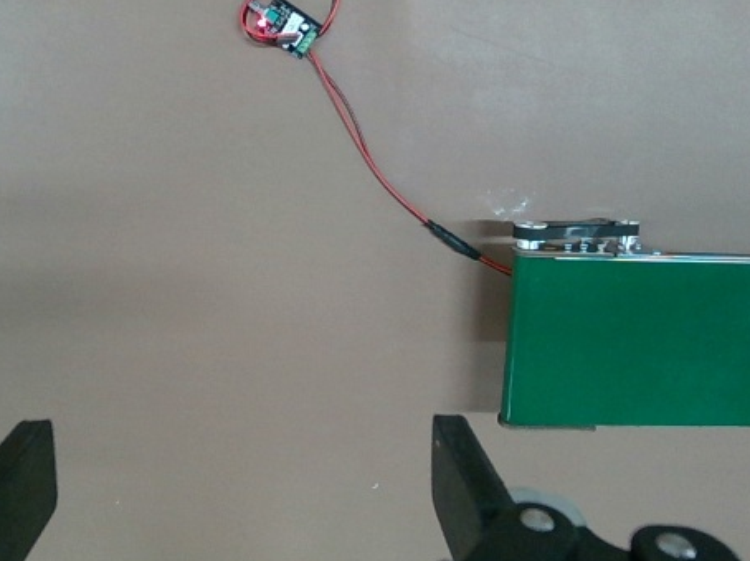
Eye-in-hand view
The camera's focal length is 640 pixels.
How close are the fingertips to the small circuit board near <299, 30>, distance-wise?
Options: 21 cm | 10 cm | 44 cm | 5 cm
44 cm
